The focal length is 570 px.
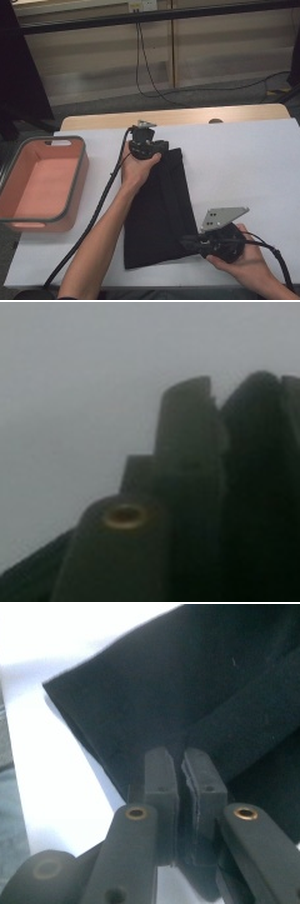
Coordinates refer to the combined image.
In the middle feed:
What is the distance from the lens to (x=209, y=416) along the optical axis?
97 mm

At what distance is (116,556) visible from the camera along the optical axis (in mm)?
67

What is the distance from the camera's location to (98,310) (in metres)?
0.191

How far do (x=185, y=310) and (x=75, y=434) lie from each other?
2.45 inches

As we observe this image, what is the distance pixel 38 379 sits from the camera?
175 millimetres

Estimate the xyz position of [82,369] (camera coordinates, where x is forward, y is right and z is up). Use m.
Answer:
(0.179, -0.021, 0.026)

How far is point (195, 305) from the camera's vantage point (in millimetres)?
197

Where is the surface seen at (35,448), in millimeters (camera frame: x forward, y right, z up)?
(164, -32, 2)

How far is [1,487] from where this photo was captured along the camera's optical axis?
0.157m

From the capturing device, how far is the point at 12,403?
17.0 cm

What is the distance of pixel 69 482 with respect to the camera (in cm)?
16.0
